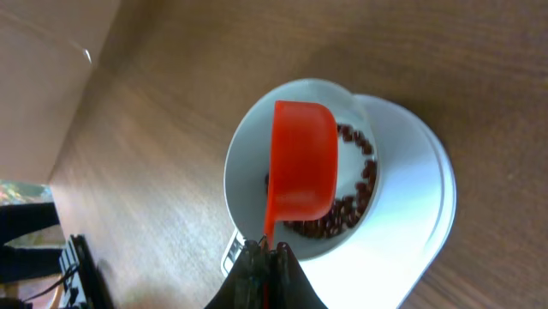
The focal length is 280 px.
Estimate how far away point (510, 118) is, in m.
0.19
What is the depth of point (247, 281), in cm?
6.5
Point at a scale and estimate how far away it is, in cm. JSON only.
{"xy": [364, 275], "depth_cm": 18.9}
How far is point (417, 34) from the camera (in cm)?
23.8
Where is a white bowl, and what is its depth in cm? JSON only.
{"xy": [248, 155], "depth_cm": 23.0}
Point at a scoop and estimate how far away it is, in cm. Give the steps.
Position in the image: (303, 147)
Edge pixels: (299, 219), (308, 103)
Apparent span = sqrt((308 - 299)^2 + (219 - 103)^2) = 116 px
True span ≈ 5.7 cm
Distance = focal length * true span / apparent span = 280 * 5.7 / 116 = 13.8 cm
